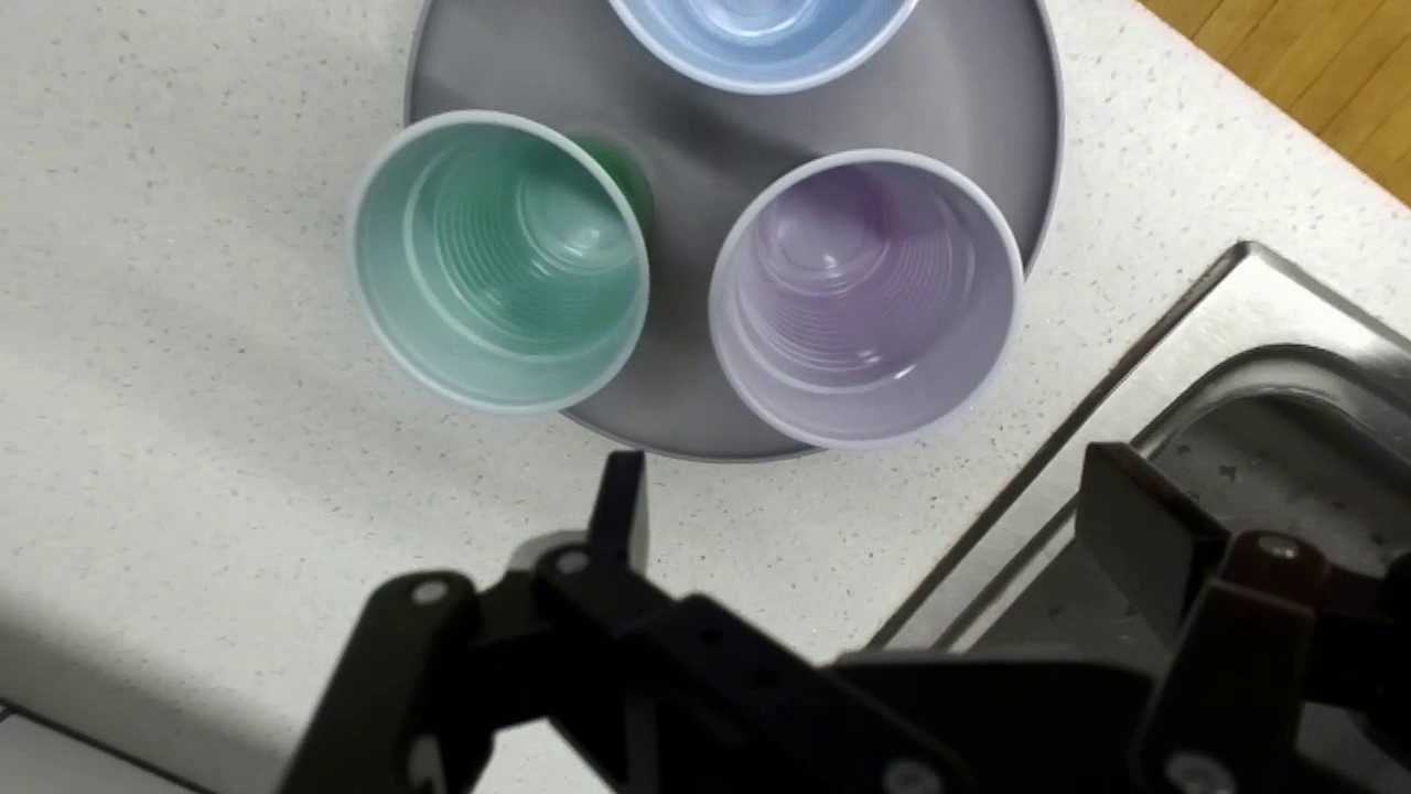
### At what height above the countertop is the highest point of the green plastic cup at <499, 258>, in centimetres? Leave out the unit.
12.2

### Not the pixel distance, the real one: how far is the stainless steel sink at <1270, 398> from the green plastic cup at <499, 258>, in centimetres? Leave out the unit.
35.0

